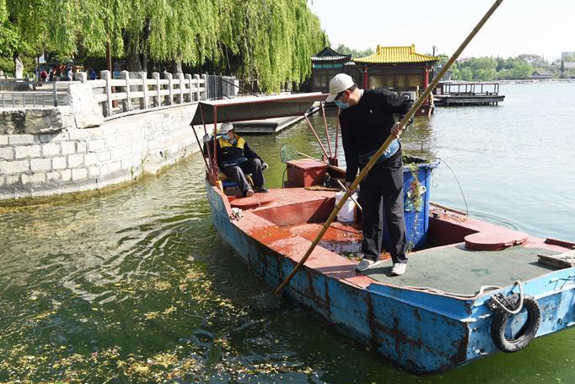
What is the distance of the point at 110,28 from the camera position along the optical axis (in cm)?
1280

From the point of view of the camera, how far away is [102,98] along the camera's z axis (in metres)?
12.2

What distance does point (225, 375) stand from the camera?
4525mm

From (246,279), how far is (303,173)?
8.36 feet

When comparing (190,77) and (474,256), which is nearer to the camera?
(474,256)

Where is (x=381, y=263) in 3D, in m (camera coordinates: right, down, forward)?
(0.86, 0.65, 4.75)

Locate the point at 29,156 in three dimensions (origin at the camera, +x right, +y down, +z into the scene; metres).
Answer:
(-4.95, -0.69, 10.05)

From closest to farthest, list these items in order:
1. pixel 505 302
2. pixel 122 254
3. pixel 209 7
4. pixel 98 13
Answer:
pixel 505 302, pixel 122 254, pixel 98 13, pixel 209 7

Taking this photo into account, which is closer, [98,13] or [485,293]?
[485,293]

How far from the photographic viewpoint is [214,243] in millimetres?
8010

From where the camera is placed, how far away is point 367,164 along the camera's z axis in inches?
172

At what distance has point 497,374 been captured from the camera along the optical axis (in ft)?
14.3

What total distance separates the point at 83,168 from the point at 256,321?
6805 mm

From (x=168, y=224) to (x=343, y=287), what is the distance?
206 inches

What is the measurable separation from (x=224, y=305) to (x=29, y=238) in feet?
13.9

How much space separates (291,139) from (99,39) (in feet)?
34.8

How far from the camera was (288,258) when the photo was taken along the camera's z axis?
5.30 m

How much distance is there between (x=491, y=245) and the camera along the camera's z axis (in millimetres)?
4783

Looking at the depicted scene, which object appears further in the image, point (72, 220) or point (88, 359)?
point (72, 220)

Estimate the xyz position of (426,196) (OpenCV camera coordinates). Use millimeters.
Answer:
(1538, 45, 5728)

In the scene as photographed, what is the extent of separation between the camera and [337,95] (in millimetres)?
4635

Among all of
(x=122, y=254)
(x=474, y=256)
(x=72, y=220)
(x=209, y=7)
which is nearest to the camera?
(x=474, y=256)

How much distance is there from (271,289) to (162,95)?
544 inches
